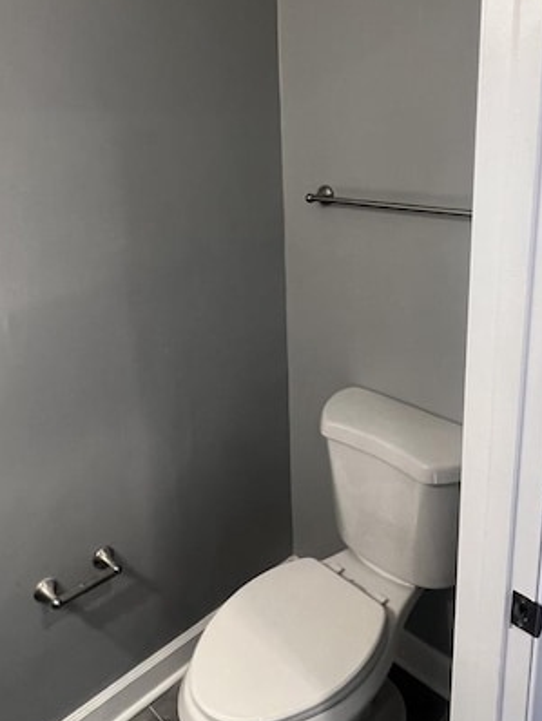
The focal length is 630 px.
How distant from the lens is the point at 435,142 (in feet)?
4.50

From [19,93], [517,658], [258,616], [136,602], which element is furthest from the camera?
[136,602]

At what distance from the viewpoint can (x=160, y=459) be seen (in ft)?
5.50

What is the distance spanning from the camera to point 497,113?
67cm

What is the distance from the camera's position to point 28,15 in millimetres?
1170

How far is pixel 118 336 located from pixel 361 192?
0.69 meters

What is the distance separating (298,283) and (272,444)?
0.51 metres

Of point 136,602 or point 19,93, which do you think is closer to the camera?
point 19,93

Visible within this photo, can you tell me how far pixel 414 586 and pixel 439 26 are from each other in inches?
50.1

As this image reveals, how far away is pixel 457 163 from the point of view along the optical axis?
4.42 feet

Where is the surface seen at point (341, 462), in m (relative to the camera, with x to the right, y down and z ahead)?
(0.18, 0.24, 1.60)

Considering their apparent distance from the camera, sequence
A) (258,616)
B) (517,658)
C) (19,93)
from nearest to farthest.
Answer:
(517,658) < (19,93) < (258,616)

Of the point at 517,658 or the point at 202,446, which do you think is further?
the point at 202,446

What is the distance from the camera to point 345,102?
1509 mm

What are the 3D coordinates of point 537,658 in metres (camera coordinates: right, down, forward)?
(0.34, 0.37, 0.86)

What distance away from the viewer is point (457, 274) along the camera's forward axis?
143 centimetres

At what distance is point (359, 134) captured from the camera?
1507 mm

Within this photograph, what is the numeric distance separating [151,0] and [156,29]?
0.06 m

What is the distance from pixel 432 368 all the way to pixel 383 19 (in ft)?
2.77

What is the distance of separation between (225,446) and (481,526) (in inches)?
41.5

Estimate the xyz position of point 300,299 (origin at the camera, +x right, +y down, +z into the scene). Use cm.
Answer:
(9, -19, 182)

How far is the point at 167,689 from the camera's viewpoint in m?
1.87

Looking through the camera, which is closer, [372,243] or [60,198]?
[60,198]
